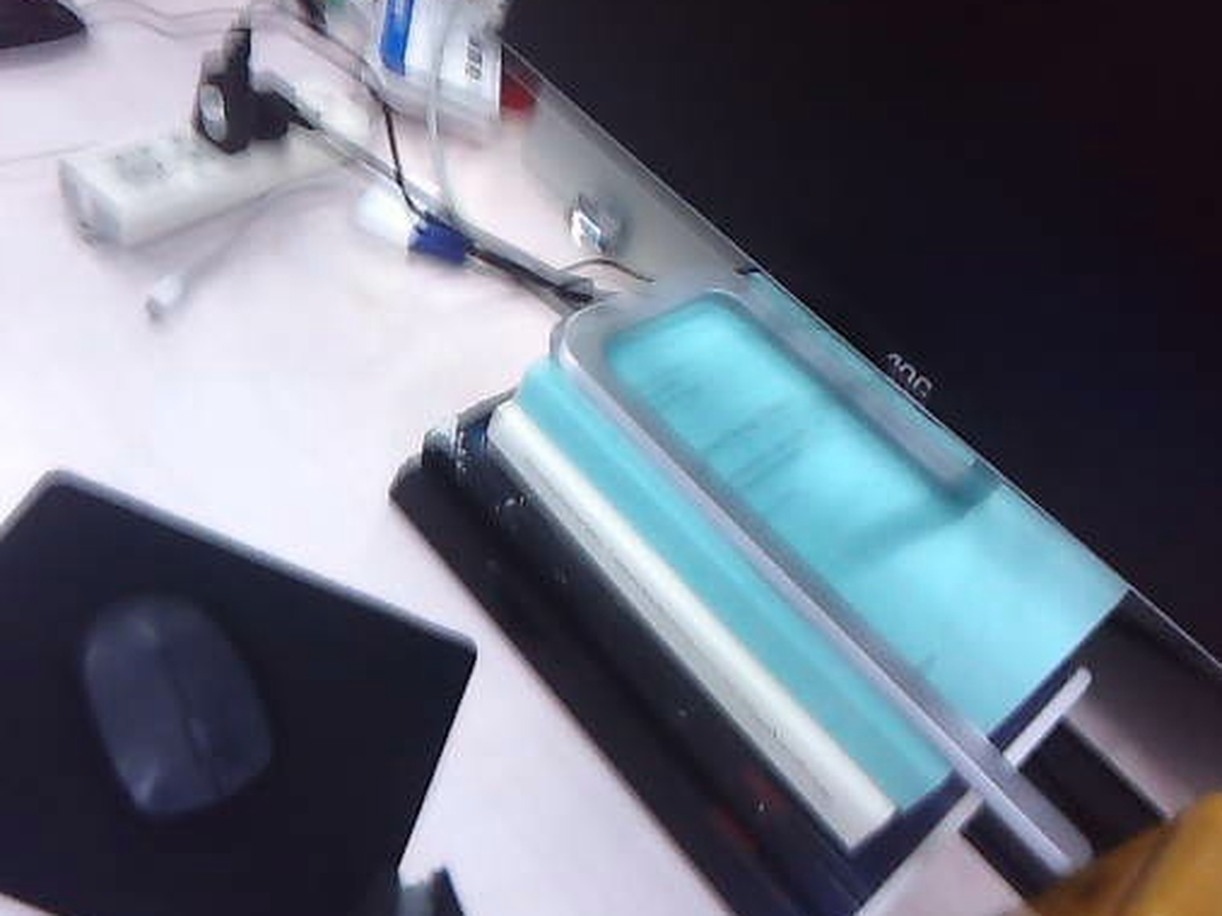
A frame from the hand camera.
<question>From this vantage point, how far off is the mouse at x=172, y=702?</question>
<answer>43.3 cm or so.</answer>
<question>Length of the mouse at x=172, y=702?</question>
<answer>That's around 9.3 cm.</answer>
